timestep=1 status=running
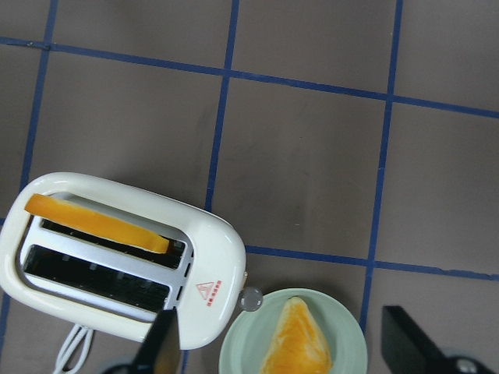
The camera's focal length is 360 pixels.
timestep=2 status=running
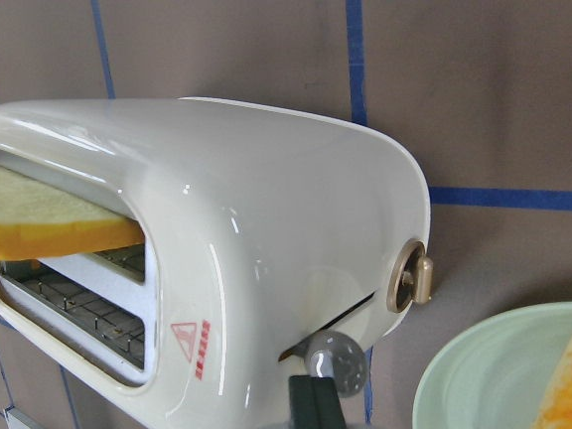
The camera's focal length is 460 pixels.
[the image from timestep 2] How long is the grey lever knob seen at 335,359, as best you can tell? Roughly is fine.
1 in or so.

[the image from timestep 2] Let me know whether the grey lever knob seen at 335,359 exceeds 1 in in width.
No

